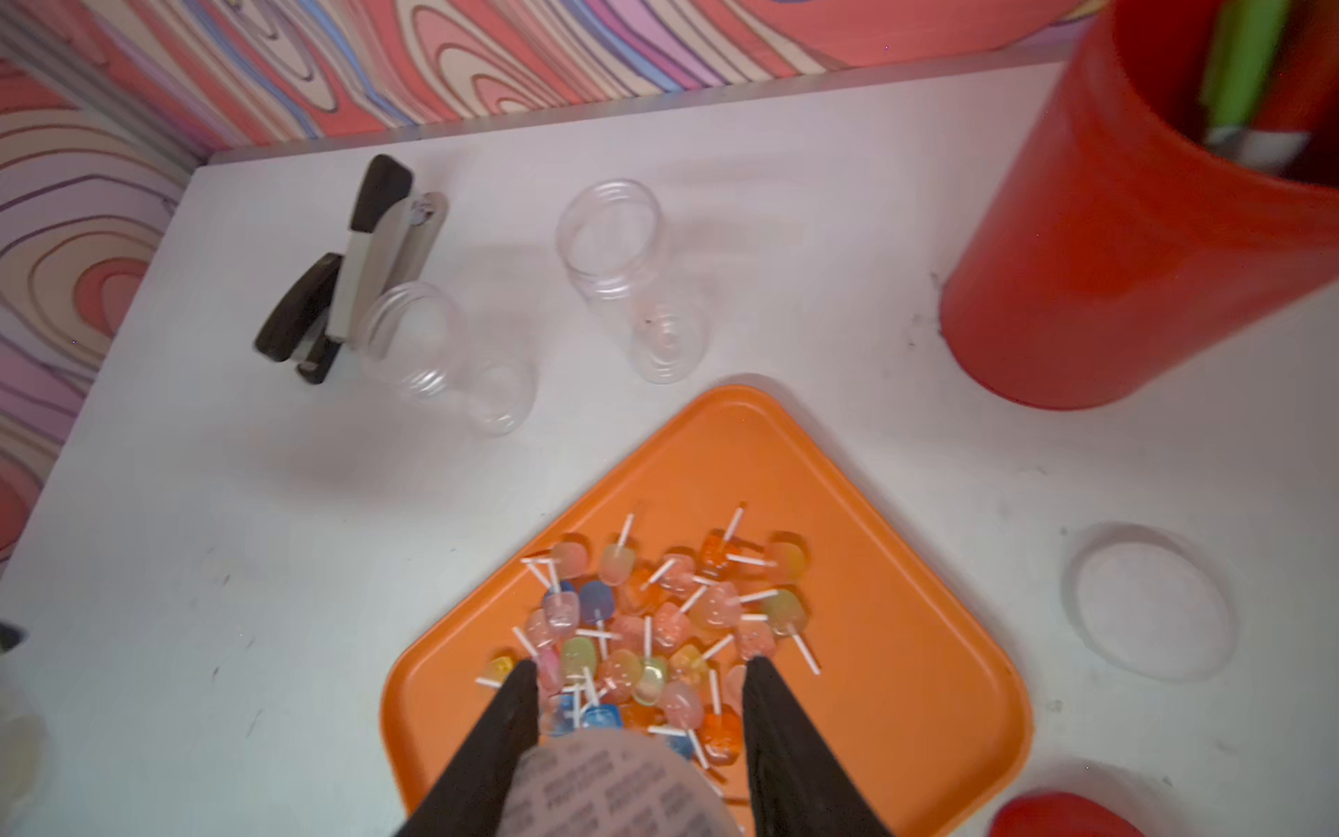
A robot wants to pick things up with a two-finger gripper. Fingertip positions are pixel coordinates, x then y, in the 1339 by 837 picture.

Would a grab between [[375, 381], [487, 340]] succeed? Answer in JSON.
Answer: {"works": true}

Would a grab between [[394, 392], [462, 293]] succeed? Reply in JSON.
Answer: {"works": true}

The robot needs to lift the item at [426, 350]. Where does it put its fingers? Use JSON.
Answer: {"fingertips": [[395, 393], [460, 292]]}

